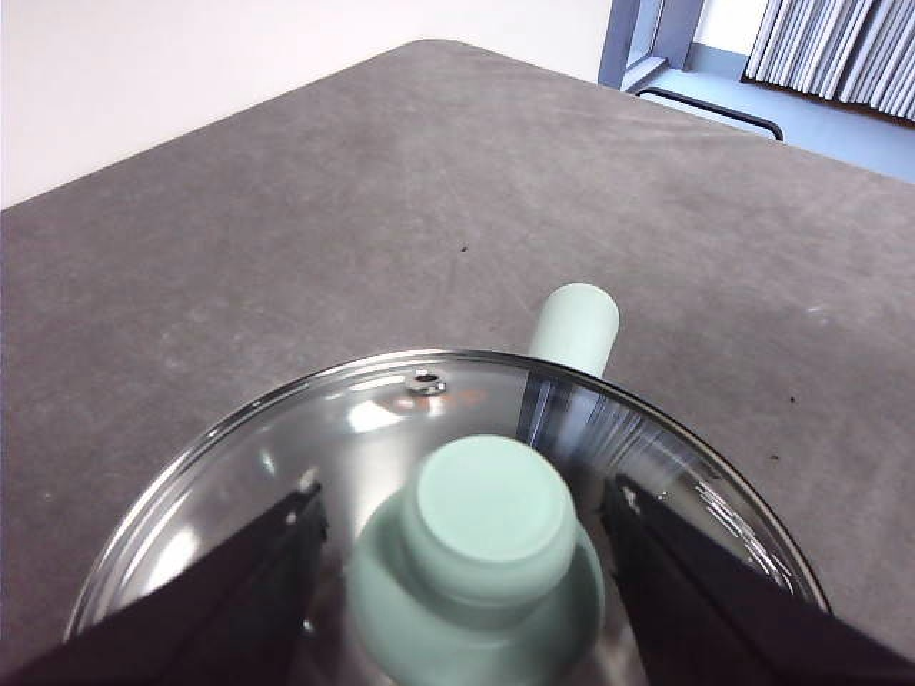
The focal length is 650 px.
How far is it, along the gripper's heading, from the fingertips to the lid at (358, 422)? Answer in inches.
Something like 1.8 in.
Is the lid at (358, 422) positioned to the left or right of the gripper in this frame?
That's left.
